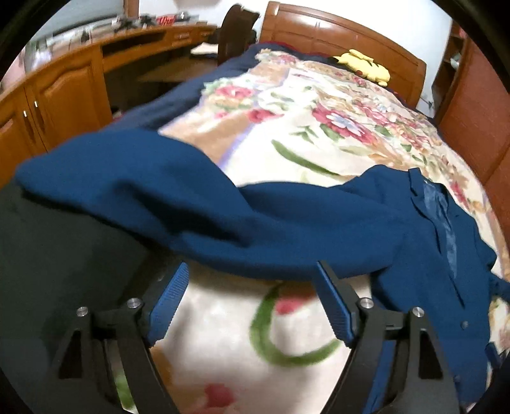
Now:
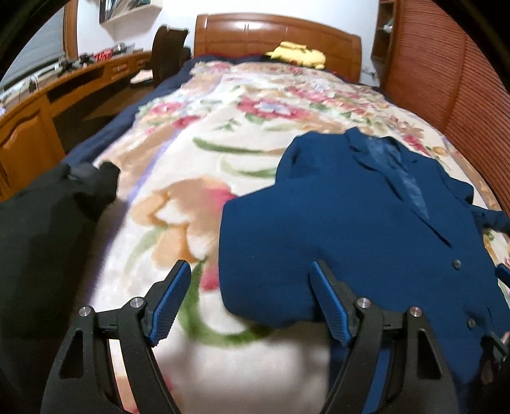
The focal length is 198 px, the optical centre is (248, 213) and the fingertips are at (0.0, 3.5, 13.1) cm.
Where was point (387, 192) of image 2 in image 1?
[432, 243]
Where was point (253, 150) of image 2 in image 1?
[332, 172]
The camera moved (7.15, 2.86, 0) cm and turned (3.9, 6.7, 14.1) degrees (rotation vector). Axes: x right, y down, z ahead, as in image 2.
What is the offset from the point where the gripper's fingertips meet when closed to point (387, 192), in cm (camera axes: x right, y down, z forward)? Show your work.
In image 1: (432, 243)
Lens distortion: significant, but it mostly cancels in the depth
Without the rotation = (432, 243) rotated by (-3.9, -6.7, -14.1) degrees = (397, 214)
Shift in y = 214 − 192 = 22 px
Pixels from centre = 214 − 213 = 1 px
Depth = (focal length × move down − pixels from centre × move ahead) ÷ shift = (198 × 2.86 − 1 × 0) ÷ 22 = (566.28 − 0) ÷ 22 = 566.28 ÷ 22 = 25.7 cm
Right of the camera ≈ 22.2 cm
Down from the camera ≈ -3.5 cm
Offset = (right, down, depth) − fingertips = (22.2, -3.5, 25.7) − (0.0, 3.5, 13.1) = (22.2, -7.0, 12.6) cm
Between the fingers? no
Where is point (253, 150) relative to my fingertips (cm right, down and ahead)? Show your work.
In image 1: (332, 172)
Lens distortion: too large to triangulate
Depth ≈ 30.6 cm
Right of the camera ≈ 0.9 cm
Down from the camera ≈ -10.2 cm
Offset = (right, down, depth) − fingertips = (0.9, -10.2, 30.6) − (0.0, 3.5, 13.1) = (0.9, -13.7, 17.5) cm
Between the fingers? no
